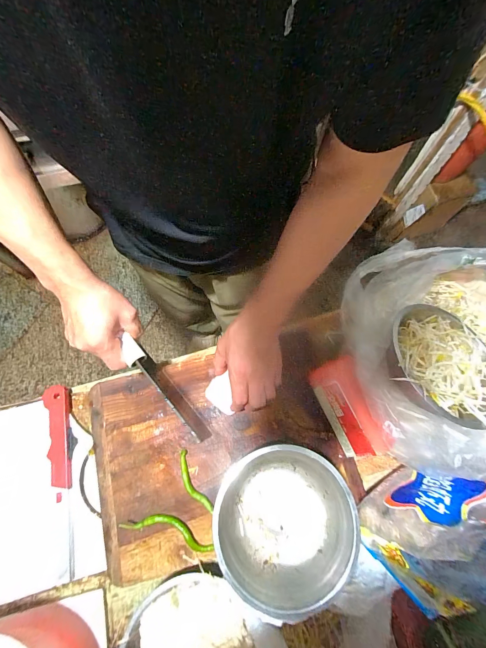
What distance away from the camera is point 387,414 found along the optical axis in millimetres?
392

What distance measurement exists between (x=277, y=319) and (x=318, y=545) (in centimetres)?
32.4

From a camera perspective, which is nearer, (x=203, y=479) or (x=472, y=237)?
(x=203, y=479)

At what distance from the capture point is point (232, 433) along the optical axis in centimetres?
47.1

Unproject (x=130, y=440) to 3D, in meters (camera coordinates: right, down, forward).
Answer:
(-0.181, 0.188, 0.461)

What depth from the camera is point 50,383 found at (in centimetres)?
122.2

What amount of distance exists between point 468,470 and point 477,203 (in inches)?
62.32

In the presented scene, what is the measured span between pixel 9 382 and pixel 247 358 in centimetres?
129.9

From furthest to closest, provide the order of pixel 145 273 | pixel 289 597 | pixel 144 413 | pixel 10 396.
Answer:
pixel 10 396
pixel 145 273
pixel 144 413
pixel 289 597

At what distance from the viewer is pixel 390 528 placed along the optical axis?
38.7 cm

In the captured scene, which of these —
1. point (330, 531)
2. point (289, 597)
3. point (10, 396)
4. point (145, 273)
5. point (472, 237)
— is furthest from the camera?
point (472, 237)

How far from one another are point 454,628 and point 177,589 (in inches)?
13.18

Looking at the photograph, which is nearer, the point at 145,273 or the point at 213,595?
the point at 213,595

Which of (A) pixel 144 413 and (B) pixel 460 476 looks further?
(A) pixel 144 413

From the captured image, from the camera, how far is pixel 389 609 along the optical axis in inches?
14.54

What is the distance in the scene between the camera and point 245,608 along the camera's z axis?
37.8 cm

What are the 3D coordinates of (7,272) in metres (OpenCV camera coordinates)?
(-1.116, -0.245, 1.356)

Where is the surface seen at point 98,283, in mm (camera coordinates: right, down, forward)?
(-183, -51, 363)

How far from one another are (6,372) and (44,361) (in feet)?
0.520

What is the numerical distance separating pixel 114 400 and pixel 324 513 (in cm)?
37.1

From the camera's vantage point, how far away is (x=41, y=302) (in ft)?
4.341

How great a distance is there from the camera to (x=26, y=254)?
1.077 feet

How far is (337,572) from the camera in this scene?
0.357 m
